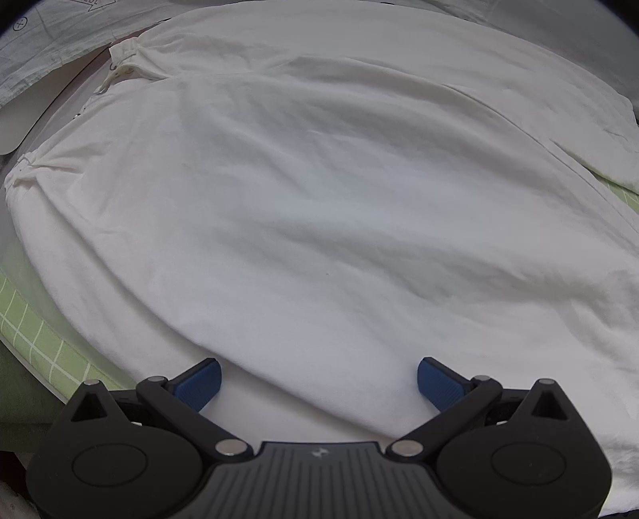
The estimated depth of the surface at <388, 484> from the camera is 48 millimetres.
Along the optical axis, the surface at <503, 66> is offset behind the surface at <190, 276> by 90 millimetres.
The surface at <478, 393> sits 82 millimetres from the camera.
